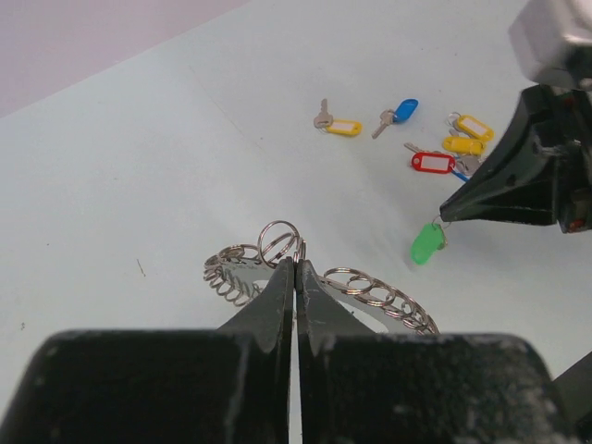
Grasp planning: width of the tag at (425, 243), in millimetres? Around 24 millimetres, I'd say.
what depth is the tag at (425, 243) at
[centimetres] 36.8 centimetres from the camera.
